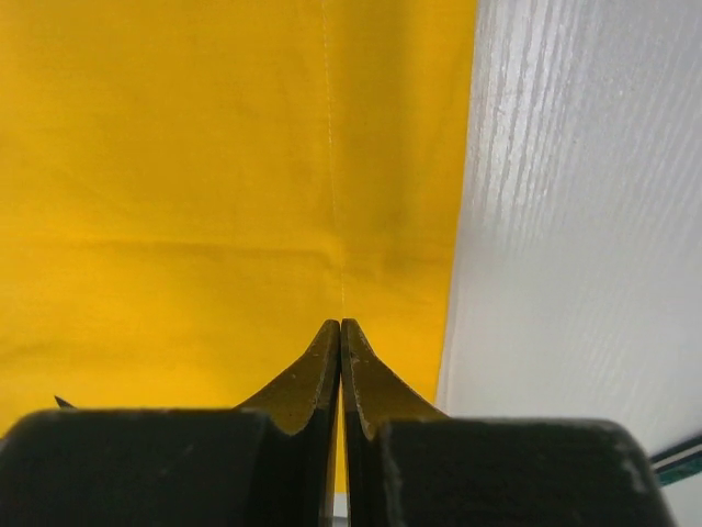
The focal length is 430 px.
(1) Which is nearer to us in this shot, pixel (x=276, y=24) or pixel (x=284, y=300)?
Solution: pixel (x=276, y=24)
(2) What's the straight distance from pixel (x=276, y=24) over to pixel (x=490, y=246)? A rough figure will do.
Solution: 4 inches
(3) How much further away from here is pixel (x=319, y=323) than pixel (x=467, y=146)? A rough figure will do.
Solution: 2 inches
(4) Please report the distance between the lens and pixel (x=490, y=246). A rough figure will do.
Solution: 6 inches
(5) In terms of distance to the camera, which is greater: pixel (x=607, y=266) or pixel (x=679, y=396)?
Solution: pixel (x=679, y=396)
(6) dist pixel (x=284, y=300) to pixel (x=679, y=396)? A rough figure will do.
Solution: 7 inches
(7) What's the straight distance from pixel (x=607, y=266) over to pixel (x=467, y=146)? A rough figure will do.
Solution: 3 inches
